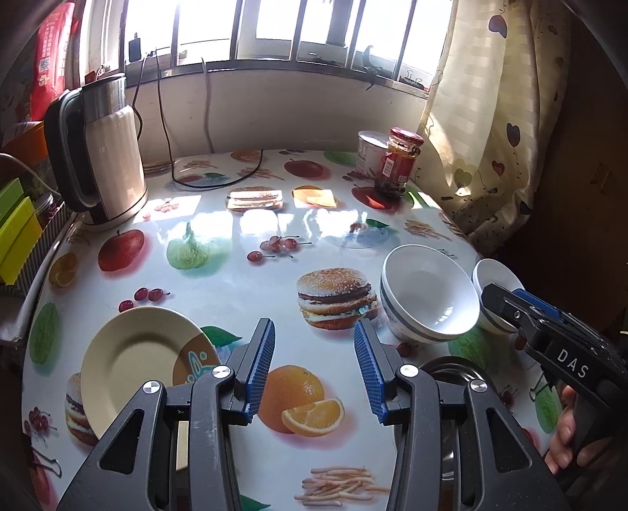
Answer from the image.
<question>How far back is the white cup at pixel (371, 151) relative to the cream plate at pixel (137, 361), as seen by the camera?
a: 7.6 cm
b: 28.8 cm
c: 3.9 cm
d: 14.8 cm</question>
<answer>b</answer>
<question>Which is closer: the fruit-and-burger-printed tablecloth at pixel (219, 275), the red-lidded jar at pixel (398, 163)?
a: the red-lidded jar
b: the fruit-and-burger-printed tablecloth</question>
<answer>b</answer>
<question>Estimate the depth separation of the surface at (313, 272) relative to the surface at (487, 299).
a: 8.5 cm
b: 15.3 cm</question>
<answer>b</answer>
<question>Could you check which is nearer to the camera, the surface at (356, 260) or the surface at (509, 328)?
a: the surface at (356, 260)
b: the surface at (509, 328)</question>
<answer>b</answer>
